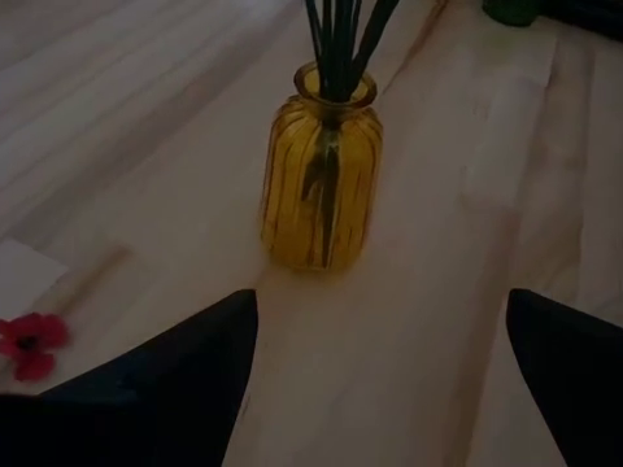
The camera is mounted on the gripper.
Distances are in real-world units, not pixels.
- Could you work out the distance between the spot at pixel (3, 209) and the spot at pixel (478, 33)?
- 0.468 m.
- Could you work out the distance between the spot at pixel (578, 136) and the spot at pixel (557, 73)?
- 0.105 m.
- Could you work out the distance between the spot at pixel (584, 323) and the spot at pixel (379, 214)?
- 0.211 m.
- Can you tell if the spot at pixel (578, 136) is more than 0.2 m away from the camera? True or false?
- True.
- I want to know how far the spot at pixel (557, 73) is from the camera.
- 0.425 m.
- The spot at pixel (69, 349) or the spot at pixel (584, 323): which one is farther away from the camera?
- The spot at pixel (69, 349).
- Quick one: depth of the spot at pixel (379, 214)?
- 0.287 m.
